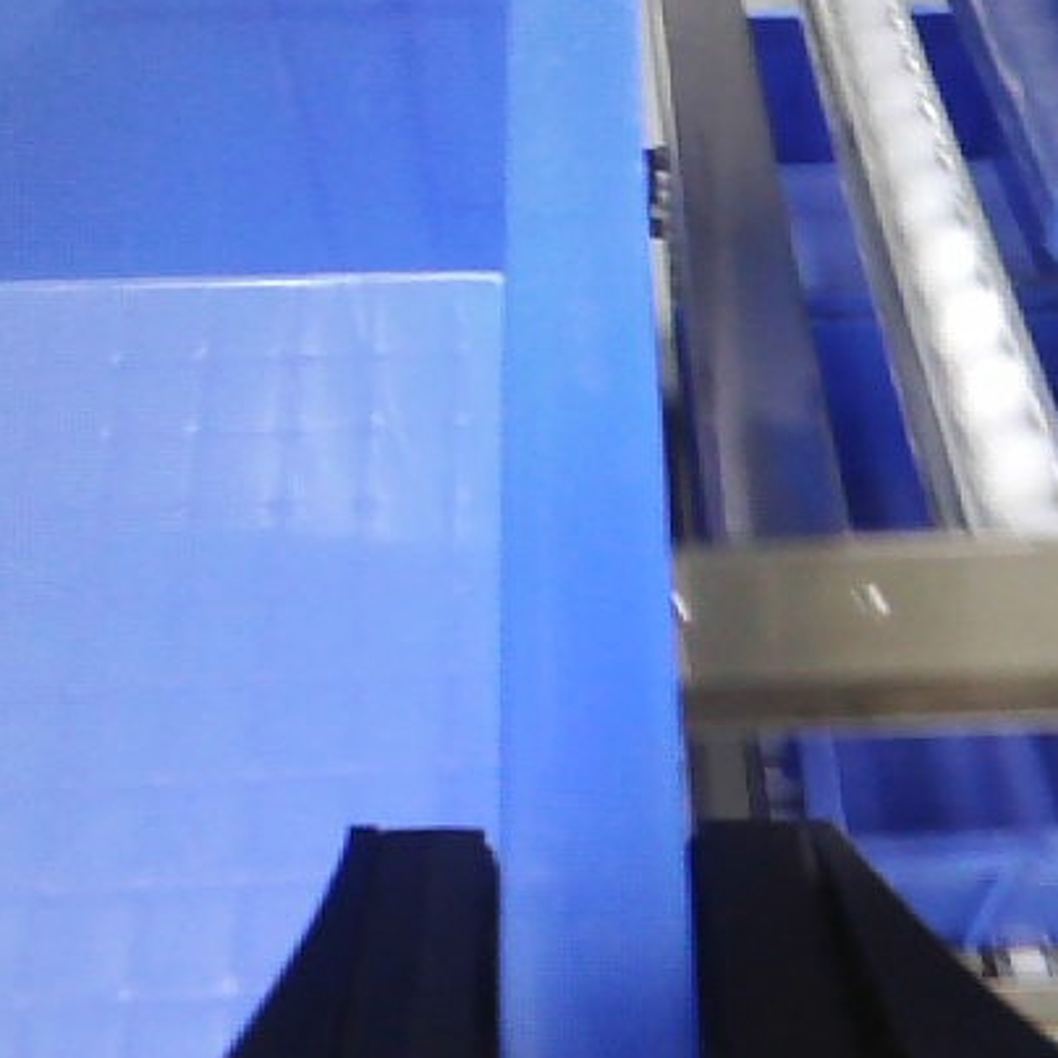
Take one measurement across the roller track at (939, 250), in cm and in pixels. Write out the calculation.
True span ≈ 4.7 cm
Opposite edges: (869, 277), (989, 232)
Span in the image = √((989 − 869)² + (277 − 232)²) = 128 px
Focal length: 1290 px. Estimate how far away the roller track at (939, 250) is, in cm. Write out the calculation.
Depth = focal length × true span / span in the image = 1290 × 4.7 / 128 = 47.4 cm
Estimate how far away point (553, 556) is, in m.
0.122
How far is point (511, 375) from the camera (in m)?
0.153
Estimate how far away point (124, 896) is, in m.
0.260
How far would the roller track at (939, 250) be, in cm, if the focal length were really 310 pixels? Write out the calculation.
Depth = focal length × true span / span in the image = 310 × 4.7 / 128 = 11.4 cm
